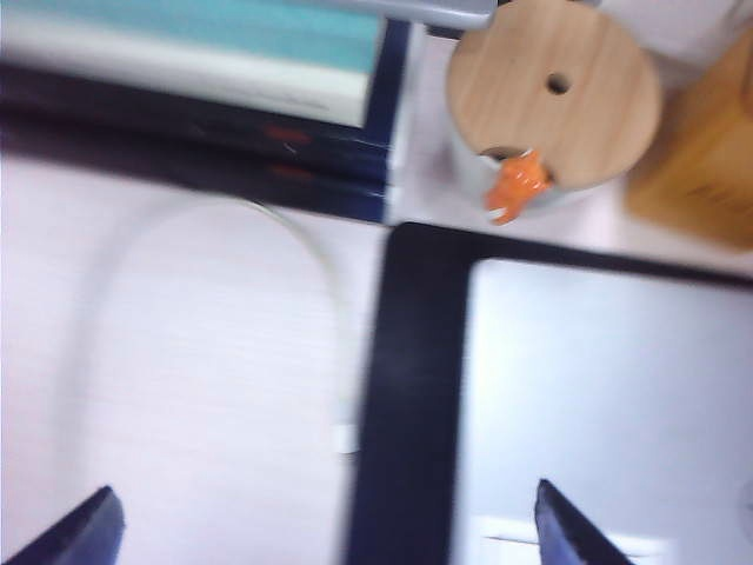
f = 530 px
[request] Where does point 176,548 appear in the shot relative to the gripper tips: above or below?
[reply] below
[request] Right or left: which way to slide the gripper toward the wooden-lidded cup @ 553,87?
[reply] right
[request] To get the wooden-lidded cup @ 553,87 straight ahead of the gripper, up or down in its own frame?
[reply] up
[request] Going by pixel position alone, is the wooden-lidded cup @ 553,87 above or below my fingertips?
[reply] above
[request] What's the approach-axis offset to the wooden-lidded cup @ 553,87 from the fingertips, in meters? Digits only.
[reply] 0.215
